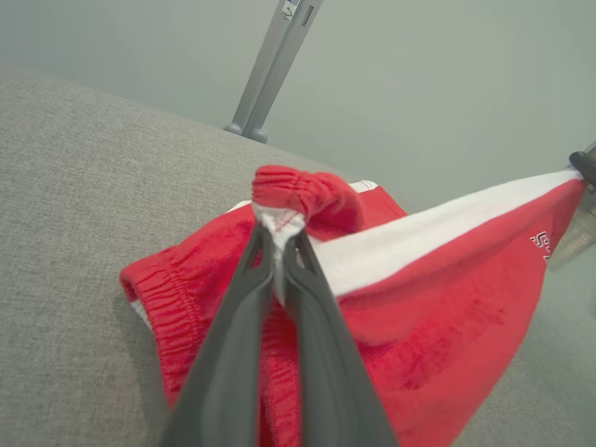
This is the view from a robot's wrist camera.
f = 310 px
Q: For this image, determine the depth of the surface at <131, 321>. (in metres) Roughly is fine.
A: 0.14
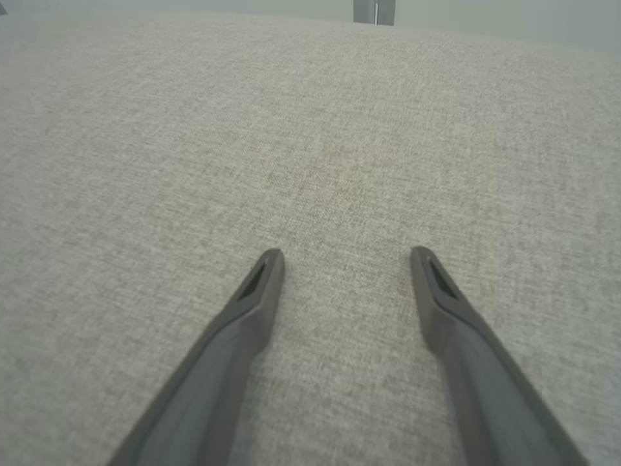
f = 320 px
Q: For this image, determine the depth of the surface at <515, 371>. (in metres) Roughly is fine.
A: 0.06
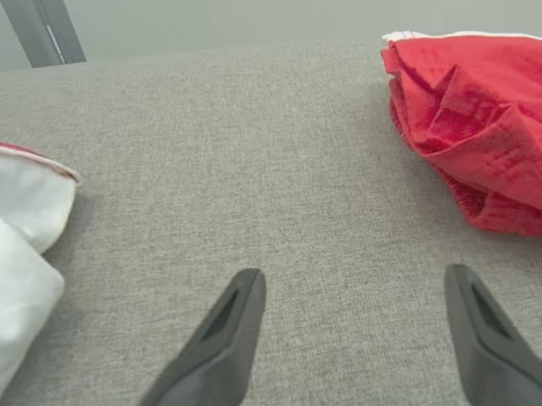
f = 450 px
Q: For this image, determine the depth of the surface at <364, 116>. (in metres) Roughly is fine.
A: 0.27
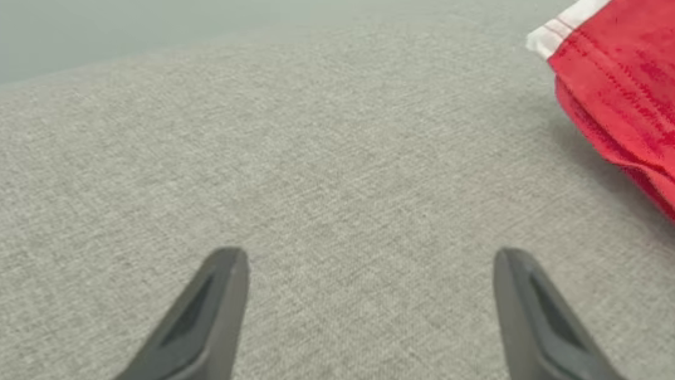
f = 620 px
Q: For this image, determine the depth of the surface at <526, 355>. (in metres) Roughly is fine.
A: 0.08
